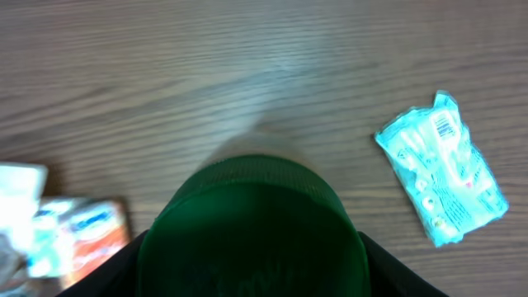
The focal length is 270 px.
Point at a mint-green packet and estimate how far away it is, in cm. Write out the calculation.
Location: (440, 167)
Endpoints: (410, 110), (474, 229)
Span in pixels = √((474 − 410)² + (229 − 110)²) = 135 px
True span ≈ 11.9 cm
Distance = focal length × true span / span in pixels = 270 × 11.9 / 135 = 23.8 cm
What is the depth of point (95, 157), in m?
0.276
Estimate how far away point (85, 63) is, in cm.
26.6
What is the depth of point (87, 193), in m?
0.280
